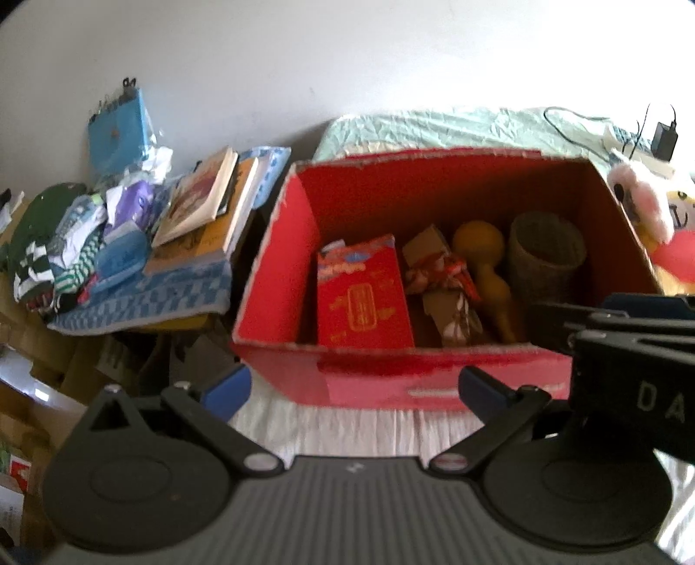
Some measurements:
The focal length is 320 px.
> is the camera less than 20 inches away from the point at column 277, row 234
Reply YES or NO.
YES
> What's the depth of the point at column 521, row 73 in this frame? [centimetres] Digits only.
47.4
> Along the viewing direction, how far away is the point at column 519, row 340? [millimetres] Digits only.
269
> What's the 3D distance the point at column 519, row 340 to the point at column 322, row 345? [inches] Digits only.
7.0
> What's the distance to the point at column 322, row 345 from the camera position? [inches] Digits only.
10.6
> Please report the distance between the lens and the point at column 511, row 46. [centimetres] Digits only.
43.3
